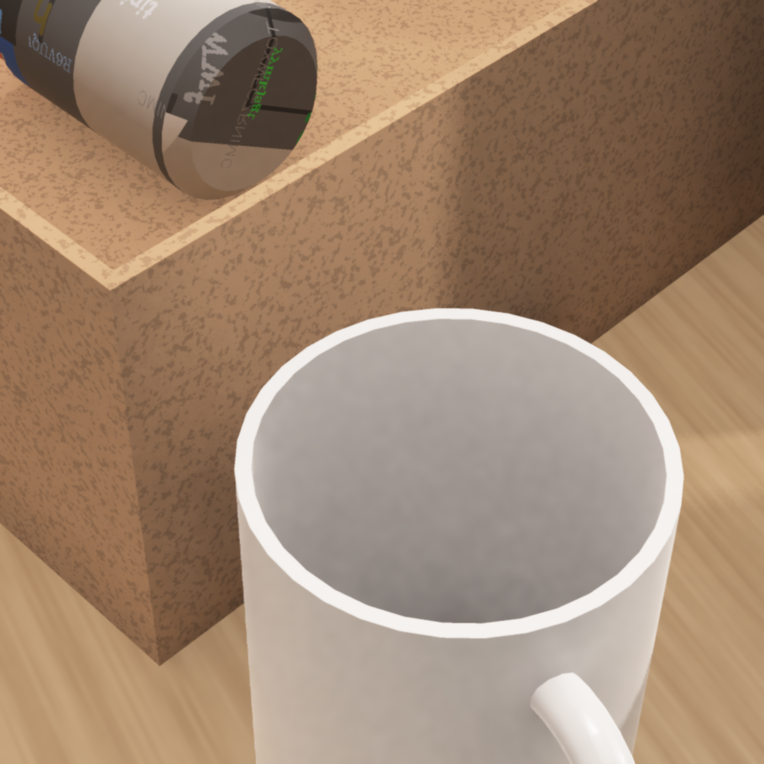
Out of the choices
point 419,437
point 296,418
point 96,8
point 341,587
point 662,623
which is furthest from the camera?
point 96,8

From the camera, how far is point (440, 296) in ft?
1.41

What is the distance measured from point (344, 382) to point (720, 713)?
0.427ft

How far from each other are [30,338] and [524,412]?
0.11 m

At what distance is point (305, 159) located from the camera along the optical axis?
1.206 ft

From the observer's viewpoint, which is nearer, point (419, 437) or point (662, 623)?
point (419, 437)

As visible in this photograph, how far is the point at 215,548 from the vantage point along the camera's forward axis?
41.3cm

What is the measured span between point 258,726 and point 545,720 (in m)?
0.08

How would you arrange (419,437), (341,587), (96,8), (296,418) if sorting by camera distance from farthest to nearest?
(96,8) → (341,587) → (419,437) → (296,418)

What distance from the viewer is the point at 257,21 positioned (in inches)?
19.99

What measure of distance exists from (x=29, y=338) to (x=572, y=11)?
0.14 m

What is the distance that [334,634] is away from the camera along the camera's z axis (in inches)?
12.04

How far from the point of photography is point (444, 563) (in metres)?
0.41

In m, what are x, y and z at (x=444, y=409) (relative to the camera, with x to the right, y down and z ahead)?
(0.013, 0.006, 0.370)

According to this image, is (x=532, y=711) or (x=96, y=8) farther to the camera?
(x=96, y=8)

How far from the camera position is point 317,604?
30.3cm

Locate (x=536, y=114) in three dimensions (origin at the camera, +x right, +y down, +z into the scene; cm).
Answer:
(3.7, -6.3, 41.8)

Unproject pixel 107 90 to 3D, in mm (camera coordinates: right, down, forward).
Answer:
(-81, -86, 518)

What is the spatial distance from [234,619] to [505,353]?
4.57 inches

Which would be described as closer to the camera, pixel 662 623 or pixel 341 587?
pixel 341 587

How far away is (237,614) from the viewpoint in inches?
17.05

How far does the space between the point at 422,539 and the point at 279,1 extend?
28.5 cm

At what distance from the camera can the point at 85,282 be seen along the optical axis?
1.127 ft
